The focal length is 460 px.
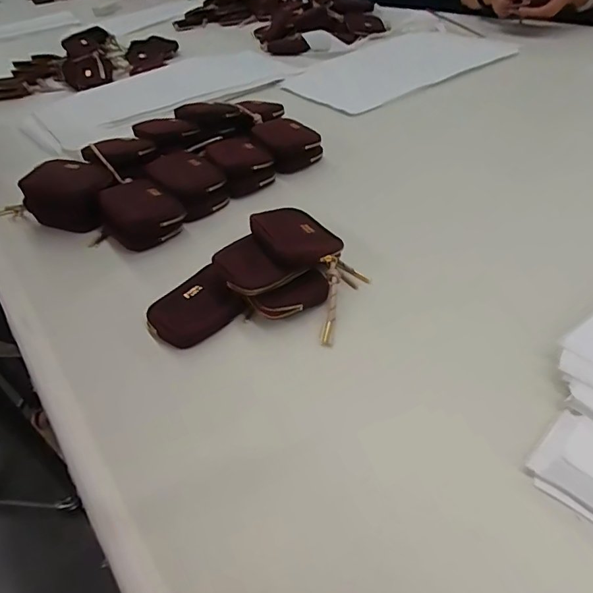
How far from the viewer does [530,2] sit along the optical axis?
112.2cm

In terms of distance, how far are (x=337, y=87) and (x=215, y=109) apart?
476 mm

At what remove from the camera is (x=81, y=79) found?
4.132ft

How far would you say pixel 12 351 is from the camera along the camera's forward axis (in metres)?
0.991

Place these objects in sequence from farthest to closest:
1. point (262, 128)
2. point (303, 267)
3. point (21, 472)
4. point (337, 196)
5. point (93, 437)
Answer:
1. point (21, 472)
2. point (262, 128)
3. point (337, 196)
4. point (303, 267)
5. point (93, 437)

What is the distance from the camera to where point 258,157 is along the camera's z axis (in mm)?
721

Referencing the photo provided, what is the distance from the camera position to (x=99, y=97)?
4.074 feet

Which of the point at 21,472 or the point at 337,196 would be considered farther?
the point at 21,472

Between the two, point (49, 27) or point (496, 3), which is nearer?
point (496, 3)

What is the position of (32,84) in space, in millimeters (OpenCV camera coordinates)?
(-785, -633, 1377)

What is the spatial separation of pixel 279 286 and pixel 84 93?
1042 millimetres

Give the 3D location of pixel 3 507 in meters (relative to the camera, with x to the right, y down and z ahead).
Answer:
(-0.819, 0.588, 1.335)

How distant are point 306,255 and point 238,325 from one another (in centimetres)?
11.0

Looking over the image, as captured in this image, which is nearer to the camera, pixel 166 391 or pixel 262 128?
pixel 166 391

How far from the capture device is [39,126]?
1.125 meters

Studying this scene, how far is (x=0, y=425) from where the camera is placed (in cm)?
124.6

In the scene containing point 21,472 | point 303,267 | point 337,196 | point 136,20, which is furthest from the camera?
point 136,20

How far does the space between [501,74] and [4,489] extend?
5.678 feet

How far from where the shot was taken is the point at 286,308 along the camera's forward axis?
0.486 meters

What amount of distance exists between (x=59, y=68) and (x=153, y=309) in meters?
1.201

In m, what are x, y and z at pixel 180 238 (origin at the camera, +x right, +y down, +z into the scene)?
(-0.165, -0.083, 0.660)

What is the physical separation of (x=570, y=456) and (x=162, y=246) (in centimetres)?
53.9

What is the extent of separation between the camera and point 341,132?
0.847 metres
